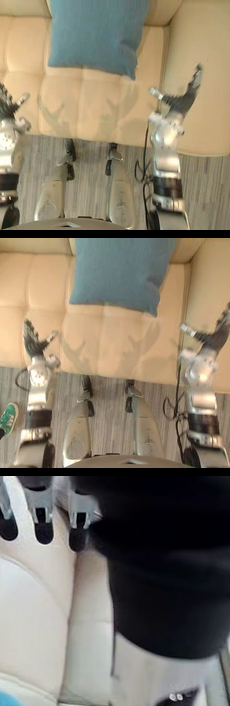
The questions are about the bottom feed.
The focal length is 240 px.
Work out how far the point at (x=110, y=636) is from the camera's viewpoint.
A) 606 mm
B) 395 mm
A) 606 mm
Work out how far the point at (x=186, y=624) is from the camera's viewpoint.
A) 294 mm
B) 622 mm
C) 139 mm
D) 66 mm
D) 66 mm
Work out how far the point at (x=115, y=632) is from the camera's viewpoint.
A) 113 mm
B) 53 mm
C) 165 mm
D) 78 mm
D) 78 mm
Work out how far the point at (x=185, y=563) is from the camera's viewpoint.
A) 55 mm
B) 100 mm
A) 55 mm
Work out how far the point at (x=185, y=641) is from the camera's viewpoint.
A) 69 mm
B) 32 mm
A) 69 mm
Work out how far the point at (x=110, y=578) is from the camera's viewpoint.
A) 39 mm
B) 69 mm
B) 69 mm
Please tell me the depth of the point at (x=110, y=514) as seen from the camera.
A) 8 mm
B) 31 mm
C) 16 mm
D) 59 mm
D) 59 mm
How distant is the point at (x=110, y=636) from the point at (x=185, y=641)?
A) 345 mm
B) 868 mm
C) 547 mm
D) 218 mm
C) 547 mm
